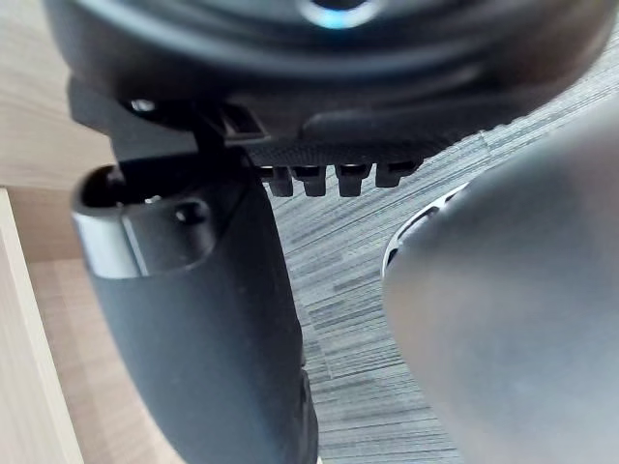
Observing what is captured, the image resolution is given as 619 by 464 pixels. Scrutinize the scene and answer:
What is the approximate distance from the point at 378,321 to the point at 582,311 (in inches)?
23.12

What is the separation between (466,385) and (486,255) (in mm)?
47

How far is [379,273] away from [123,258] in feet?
2.012

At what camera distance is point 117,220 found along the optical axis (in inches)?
1.87

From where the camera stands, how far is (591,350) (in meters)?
0.079

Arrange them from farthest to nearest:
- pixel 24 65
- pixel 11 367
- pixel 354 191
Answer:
pixel 11 367
pixel 24 65
pixel 354 191

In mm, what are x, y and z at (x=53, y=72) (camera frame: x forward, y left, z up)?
(325, 298, 186)

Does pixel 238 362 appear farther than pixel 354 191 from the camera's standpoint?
No

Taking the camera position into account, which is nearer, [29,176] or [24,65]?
[24,65]

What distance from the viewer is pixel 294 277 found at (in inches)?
28.98

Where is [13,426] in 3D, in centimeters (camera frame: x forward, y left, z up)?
(36.7, 40.1, -25.3)

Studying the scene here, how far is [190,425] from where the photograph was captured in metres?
0.069

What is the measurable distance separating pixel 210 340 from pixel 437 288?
0.089 meters

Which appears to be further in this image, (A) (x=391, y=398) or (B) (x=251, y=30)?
(A) (x=391, y=398)

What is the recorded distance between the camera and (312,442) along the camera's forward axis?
0.339 feet

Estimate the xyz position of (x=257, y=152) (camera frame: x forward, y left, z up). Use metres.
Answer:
(0.069, 0.014, 0.020)

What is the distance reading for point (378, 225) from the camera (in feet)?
2.067

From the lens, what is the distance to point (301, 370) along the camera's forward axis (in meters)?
0.091

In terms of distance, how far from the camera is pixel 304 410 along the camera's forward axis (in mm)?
91

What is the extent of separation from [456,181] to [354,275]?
11.23 inches

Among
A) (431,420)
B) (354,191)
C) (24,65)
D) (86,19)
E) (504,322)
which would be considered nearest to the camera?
(86,19)

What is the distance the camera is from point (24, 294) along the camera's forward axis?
15.59 inches
